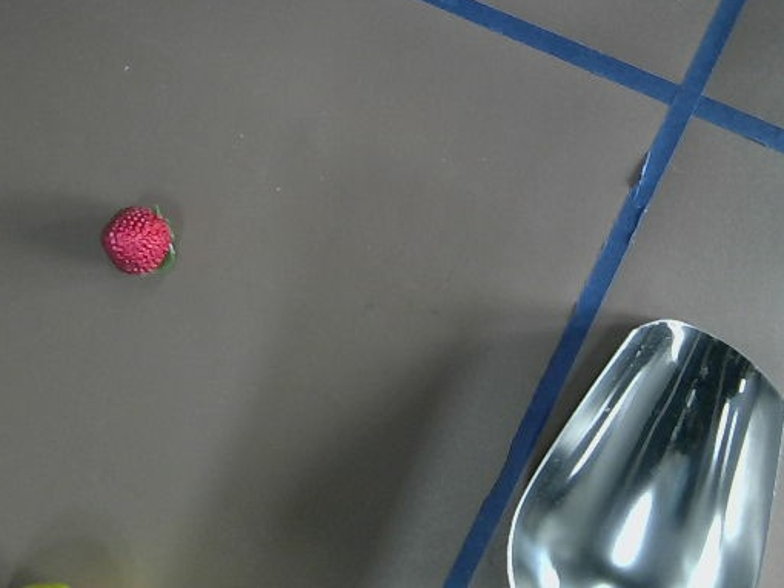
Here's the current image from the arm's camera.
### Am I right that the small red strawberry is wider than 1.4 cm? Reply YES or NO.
YES

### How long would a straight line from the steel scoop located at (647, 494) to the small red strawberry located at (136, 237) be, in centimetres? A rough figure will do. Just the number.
25

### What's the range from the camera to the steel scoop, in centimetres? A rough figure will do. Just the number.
30

